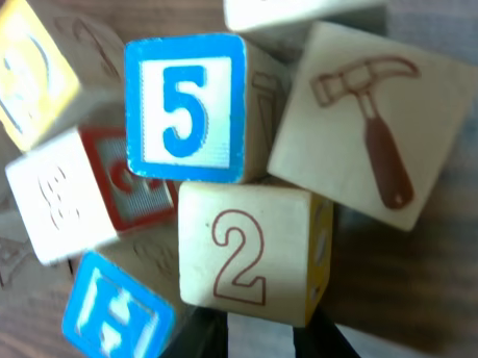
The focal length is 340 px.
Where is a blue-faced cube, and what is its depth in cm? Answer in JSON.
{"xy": [205, 82], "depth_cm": 6.8}
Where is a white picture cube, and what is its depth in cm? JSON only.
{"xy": [254, 228], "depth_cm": 6.9}
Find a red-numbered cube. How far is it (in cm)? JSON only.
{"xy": [85, 201], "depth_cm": 8.7}
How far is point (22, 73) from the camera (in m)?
0.090
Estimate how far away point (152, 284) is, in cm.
8.7
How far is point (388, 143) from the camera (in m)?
0.061
